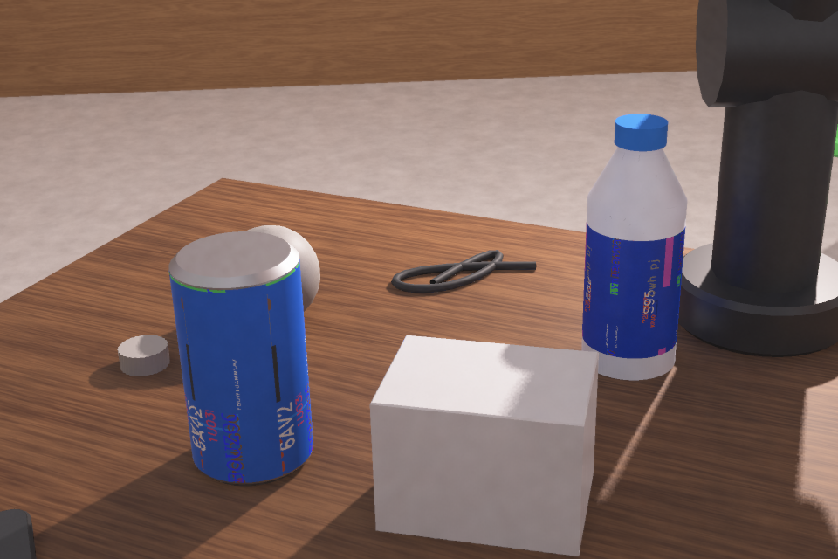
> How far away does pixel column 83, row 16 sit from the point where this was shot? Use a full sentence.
Along the camera's viewing axis, pixel column 83, row 16 is 3.713 m out.
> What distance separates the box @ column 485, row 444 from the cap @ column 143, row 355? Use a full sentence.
The distance of the box @ column 485, row 444 from the cap @ column 143, row 355 is about 0.274 m.
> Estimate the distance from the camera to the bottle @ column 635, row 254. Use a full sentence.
From the viewpoint of this photo, the bottle @ column 635, row 254 is 0.671 m away.
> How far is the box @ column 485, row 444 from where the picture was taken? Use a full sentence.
The box @ column 485, row 444 has a depth from the camera of 0.540 m.
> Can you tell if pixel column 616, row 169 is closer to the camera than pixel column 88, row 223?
Yes
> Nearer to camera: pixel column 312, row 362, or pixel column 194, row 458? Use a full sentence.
In the depth comparison of pixel column 312, row 362 and pixel column 194, row 458, the closer one is pixel column 194, row 458.
